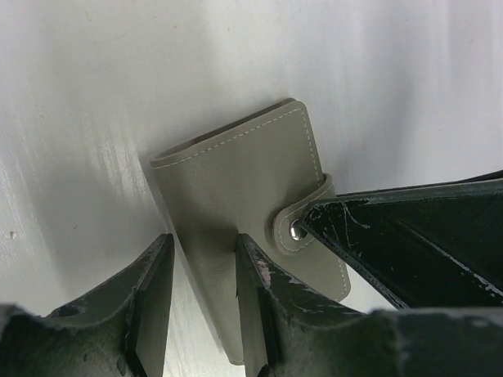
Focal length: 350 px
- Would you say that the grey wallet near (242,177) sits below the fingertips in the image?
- no
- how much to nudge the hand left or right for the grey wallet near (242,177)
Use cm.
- 1.6 cm right
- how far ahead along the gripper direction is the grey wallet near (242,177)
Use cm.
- around 1.9 cm
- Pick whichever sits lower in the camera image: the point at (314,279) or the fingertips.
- the point at (314,279)
